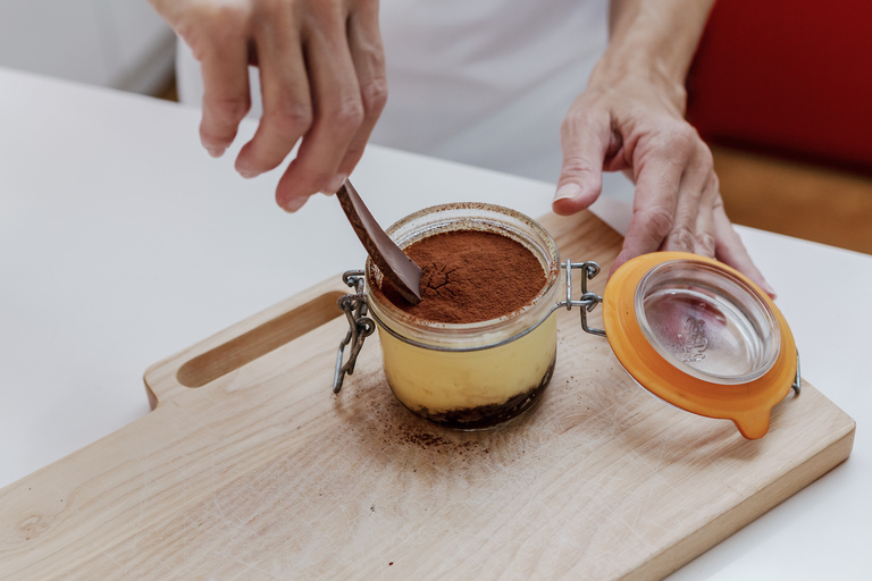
> i need the depth for the orange silicone seal
No need to be exact. Reply in plain English.
I'd estimate 51 cm.
> Camera distance of the metal clasp @ (354, 326)? No need to be exact. Reply in plain English.
Roughly 54 cm.
> Compare the spot at pixel (772, 261) with the spoon with cocoa powder @ (382, 246): which one is closer to the camera? Reply in plain English.
The nearer one is the spoon with cocoa powder @ (382, 246).
> The spot at pixel (623, 117) is further than the dessert jar @ (640, 313) by how much? No need to be exact. Reply in plain English.
I'd say 14 cm.
> How far away does the glass jar lid sit from the point where this was shot? No need to be exact. Reply in plain English.
The depth is 55 cm.
